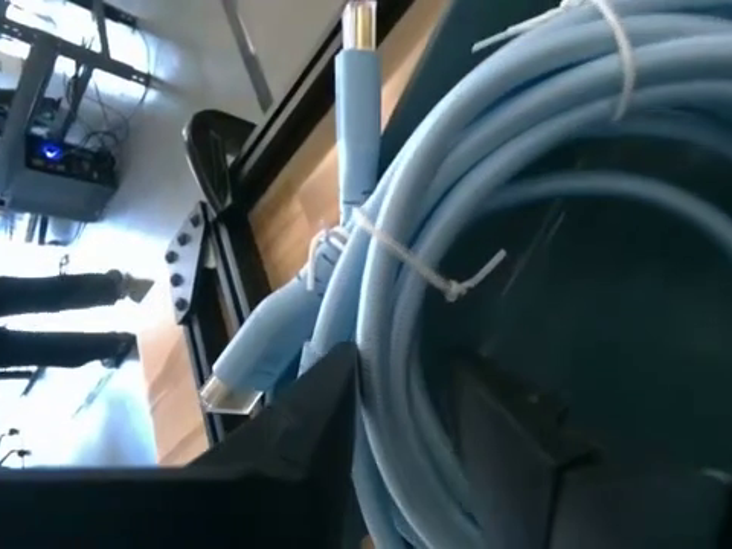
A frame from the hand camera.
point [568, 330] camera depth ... 13.9 cm
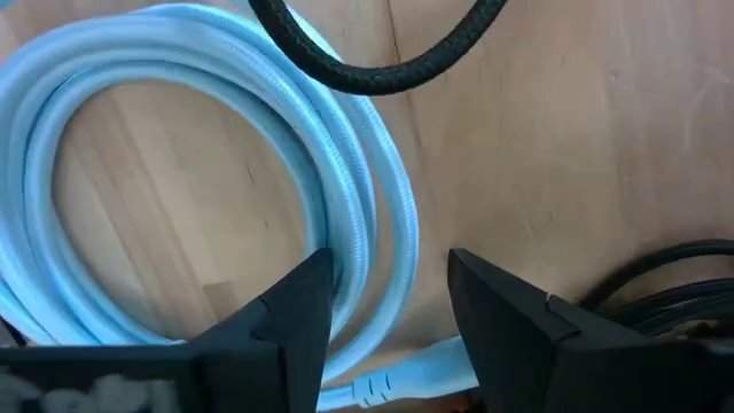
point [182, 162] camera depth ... 10.8 cm
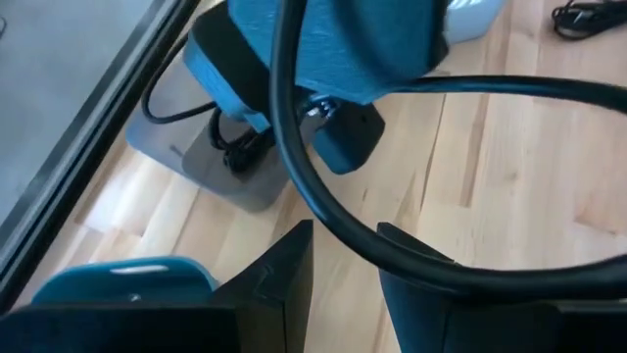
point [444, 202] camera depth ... 30.7 cm
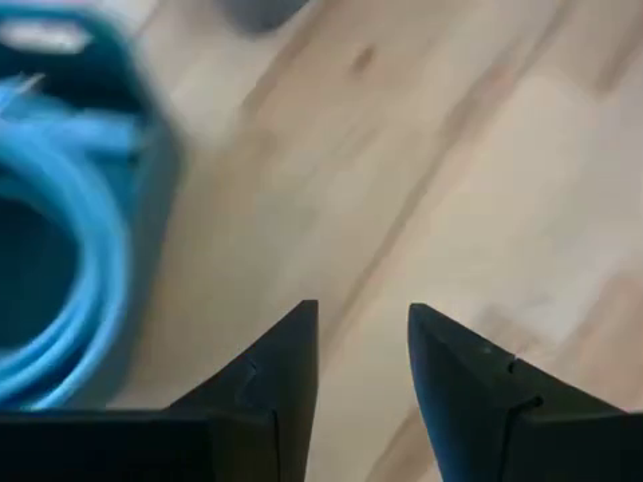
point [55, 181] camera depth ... 19.4 cm
